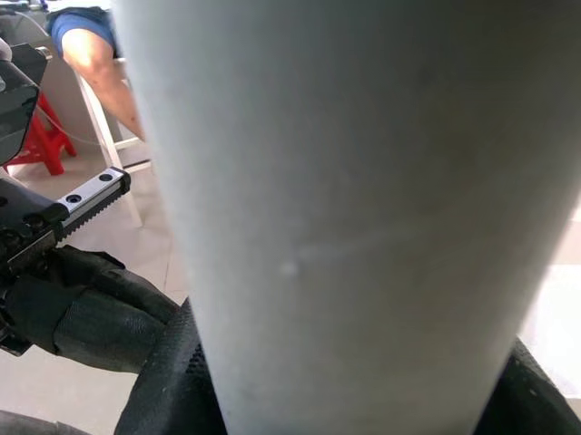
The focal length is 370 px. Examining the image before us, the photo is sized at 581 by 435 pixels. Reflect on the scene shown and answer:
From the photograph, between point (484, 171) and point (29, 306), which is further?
point (29, 306)

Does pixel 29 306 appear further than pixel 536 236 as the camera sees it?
Yes

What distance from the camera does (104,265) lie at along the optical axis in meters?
0.165

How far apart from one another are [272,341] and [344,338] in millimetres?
11

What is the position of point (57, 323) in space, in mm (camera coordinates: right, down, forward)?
(-91, 42, 148)

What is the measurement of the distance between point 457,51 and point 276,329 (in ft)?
0.139

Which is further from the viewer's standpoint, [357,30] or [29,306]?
[29,306]

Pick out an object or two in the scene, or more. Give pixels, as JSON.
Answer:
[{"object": "red stool", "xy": [32, 145]}]

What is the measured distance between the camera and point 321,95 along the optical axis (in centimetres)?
4.0

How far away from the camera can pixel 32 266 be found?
0.154 m

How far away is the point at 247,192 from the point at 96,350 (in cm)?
13.6

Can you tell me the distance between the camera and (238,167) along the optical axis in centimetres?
4.5

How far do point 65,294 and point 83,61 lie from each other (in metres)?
1.082

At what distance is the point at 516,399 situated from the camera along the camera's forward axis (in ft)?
0.208

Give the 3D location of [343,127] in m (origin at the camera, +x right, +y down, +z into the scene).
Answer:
(0.006, -0.010, 0.041)

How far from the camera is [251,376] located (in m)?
0.061

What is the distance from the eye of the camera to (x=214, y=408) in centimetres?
6.3

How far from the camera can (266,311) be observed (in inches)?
2.13
